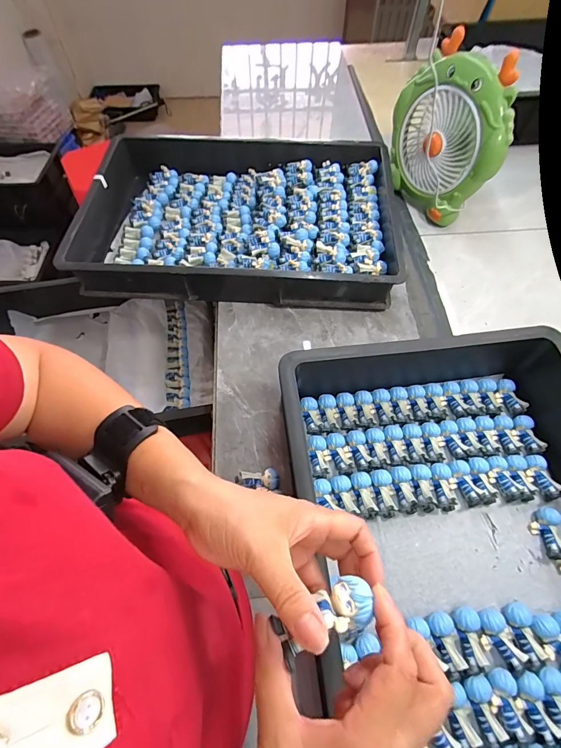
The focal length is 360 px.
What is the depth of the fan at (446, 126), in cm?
75.6
